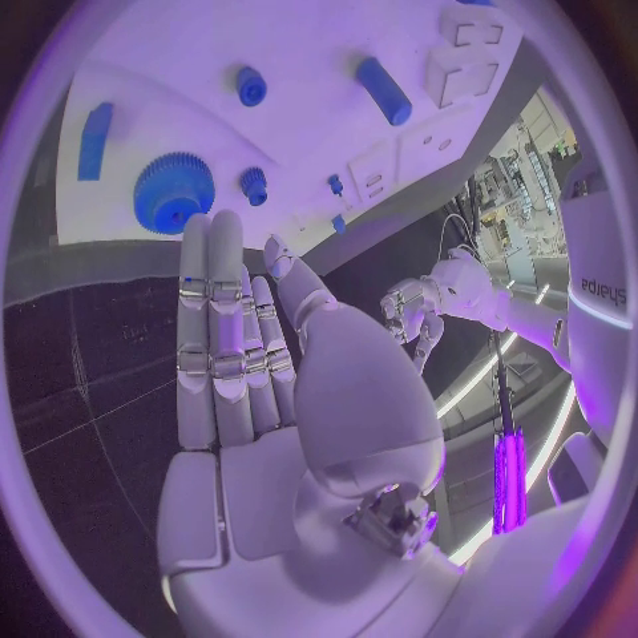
Q: Out of the gear at 173,190 and point 176,262, which is closer in?
A: Of the gear at 173,190 and point 176,262, the lower depth value goes to the gear at 173,190.
Q: Out of point 218,165 and point 336,153, which is closer in?
A: Of point 218,165 and point 336,153, the lower depth value goes to point 218,165.
Q: Out of point 311,173 and point 186,174, which is closer in?
A: Of point 311,173 and point 186,174, the lower depth value goes to point 186,174.
Q: Out of point 297,122 and point 457,449, which is closer in?
A: Of point 297,122 and point 457,449, the lower depth value goes to point 297,122.
Q: How long would a straight line from point 176,262 to the gear at 173,190 be?
A: Point 176,262 and the gear at 173,190 are 13.4 cm apart.
